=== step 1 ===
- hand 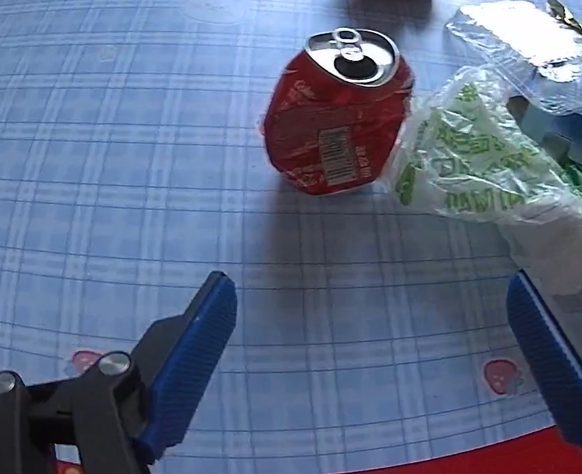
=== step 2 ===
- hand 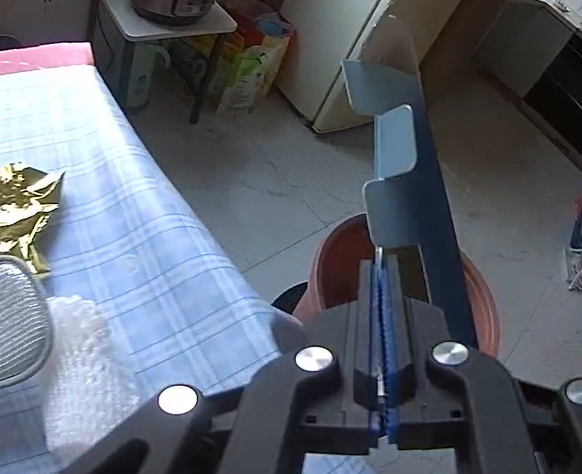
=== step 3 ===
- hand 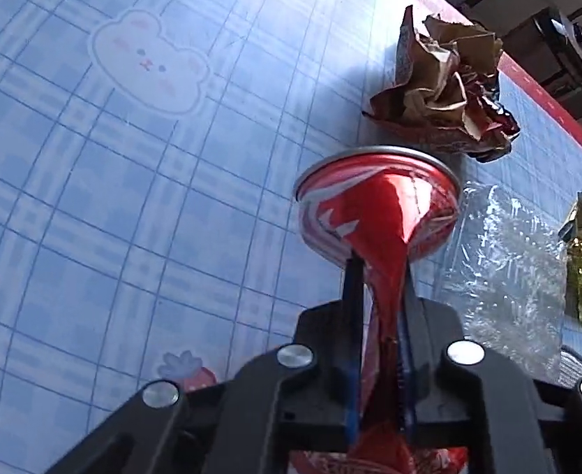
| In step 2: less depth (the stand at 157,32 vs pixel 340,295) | pixel 340,295 |
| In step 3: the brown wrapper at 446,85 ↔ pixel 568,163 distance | 312 mm |
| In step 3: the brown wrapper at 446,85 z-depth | 242 mm |
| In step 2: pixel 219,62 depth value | 1457 mm |
